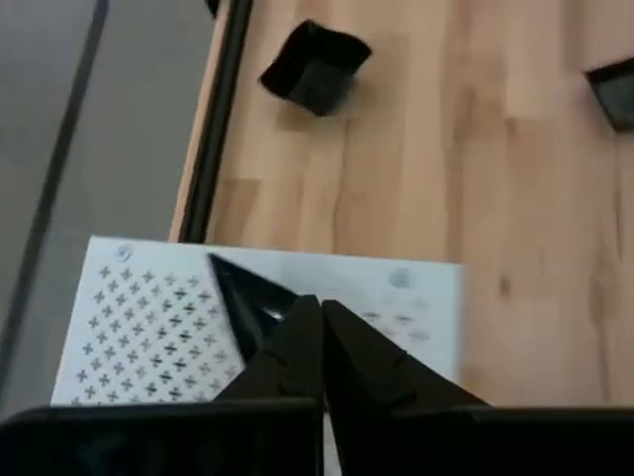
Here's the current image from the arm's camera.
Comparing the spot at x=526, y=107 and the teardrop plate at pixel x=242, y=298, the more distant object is the spot at x=526, y=107.
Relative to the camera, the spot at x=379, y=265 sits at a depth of 0.231 m.
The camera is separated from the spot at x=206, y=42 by 1.594 m.
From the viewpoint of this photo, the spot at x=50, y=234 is 1.515 m away.
